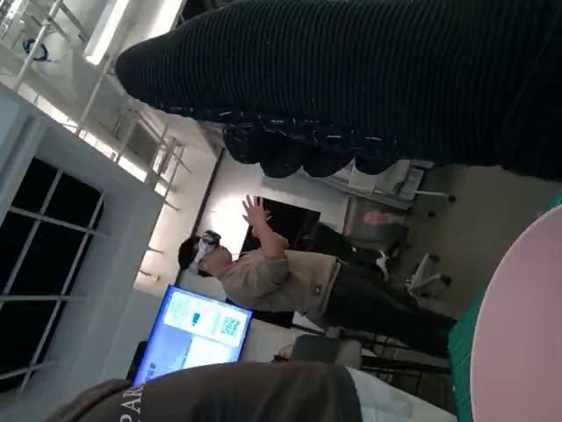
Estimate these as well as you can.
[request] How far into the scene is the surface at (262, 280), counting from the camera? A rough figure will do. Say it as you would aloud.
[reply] Five feet.
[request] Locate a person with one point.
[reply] (290, 277)
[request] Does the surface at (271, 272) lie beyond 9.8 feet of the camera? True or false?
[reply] False.
